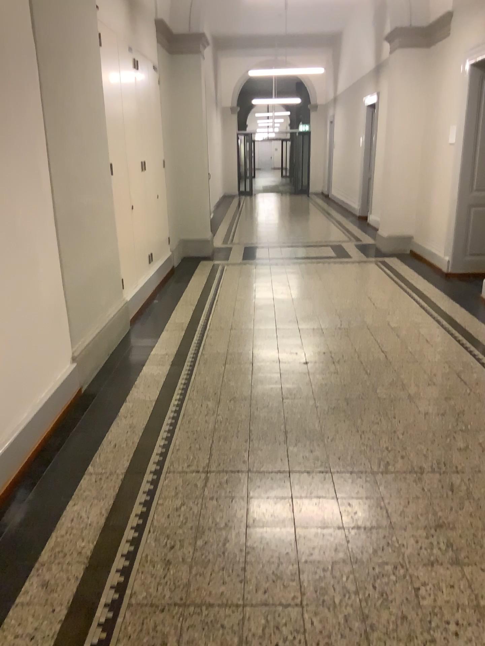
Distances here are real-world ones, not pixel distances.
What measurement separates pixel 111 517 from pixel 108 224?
265cm

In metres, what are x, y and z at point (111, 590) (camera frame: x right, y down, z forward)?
(-0.47, 0.99, 1.93)

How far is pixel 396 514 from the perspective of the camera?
91.2 inches

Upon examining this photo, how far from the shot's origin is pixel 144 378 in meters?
3.85

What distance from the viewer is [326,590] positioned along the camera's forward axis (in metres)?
1.92

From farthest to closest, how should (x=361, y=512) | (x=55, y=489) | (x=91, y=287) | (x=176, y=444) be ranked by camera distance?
(x=91, y=287), (x=176, y=444), (x=55, y=489), (x=361, y=512)

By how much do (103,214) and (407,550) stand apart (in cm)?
323

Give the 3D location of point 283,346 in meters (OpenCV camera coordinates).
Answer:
(0.34, 0.25, 4.42)

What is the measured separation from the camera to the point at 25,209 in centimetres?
277

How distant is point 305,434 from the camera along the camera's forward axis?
3020 millimetres

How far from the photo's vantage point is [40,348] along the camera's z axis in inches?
116

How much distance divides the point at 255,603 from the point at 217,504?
58 cm

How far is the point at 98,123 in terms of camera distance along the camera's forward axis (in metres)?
4.13

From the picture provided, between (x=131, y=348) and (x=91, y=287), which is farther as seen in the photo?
(x=131, y=348)

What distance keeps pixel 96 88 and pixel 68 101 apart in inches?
28.7

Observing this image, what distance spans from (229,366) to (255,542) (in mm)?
1965

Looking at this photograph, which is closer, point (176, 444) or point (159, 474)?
point (159, 474)

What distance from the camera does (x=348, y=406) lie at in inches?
132

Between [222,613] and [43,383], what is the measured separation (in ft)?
5.44

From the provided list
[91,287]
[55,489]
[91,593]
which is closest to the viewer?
[91,593]

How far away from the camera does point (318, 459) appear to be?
2756 millimetres

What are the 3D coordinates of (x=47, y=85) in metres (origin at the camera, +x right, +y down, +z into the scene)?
(-1.12, -1.33, 3.10)

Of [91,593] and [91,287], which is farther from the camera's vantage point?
[91,287]
